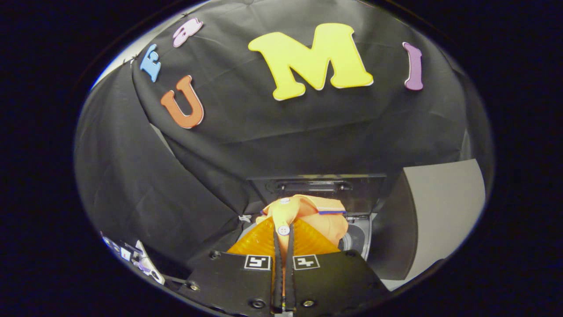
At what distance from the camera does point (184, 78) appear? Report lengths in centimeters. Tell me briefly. The estimated depth of point (184, 78) from the camera is 42 centimetres.
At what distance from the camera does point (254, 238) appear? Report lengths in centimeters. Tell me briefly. The estimated depth of point (254, 238) from the camera is 9 centimetres.
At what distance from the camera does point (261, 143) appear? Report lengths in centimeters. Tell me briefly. The estimated depth of point (261, 143) from the camera is 66 centimetres.
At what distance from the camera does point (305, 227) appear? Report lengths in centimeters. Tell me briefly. The estimated depth of point (305, 227) from the camera is 11 centimetres.
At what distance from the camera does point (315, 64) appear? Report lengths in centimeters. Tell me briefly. The estimated depth of point (315, 64) from the camera is 35 centimetres.
